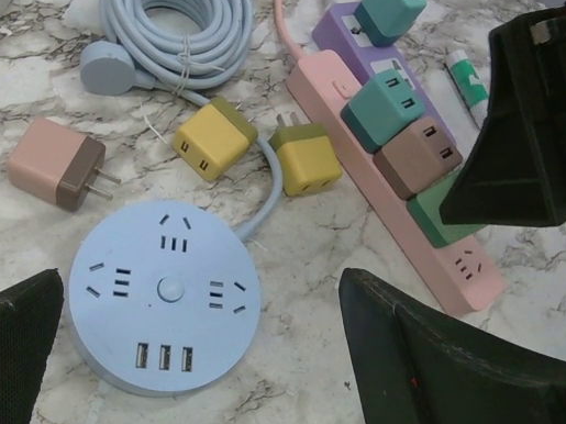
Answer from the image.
1. If the robot exchanged the positions of the green cube at pixel (444, 235) and the brown adapter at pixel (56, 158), would the brown adapter appear on the left or right of the green cube at pixel (444, 235)?
right
2. From the camera's view, can you rule out the green cube at pixel (444, 235) being to the right of the brown adapter?
no
